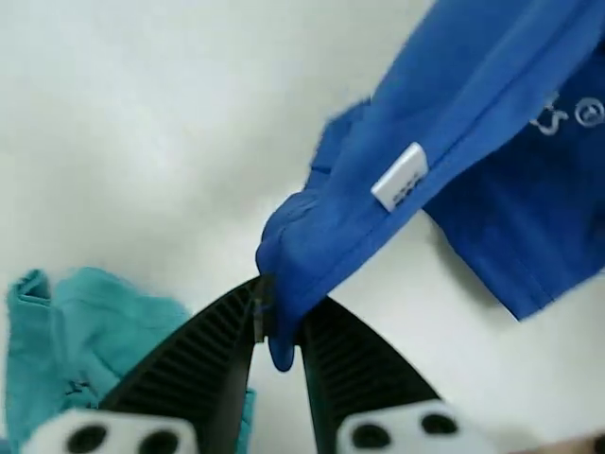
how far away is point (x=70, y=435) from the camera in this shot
Depth: 70 millimeters.

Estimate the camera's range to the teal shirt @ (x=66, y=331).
Roughly 244 millimeters from the viewpoint.

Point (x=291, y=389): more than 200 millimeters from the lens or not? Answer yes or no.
yes

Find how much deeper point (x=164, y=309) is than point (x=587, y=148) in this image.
Approximately 53 millimeters.

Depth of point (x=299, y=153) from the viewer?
241 millimeters, roughly.

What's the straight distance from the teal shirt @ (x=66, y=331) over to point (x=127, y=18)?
The distance is about 185 millimeters.

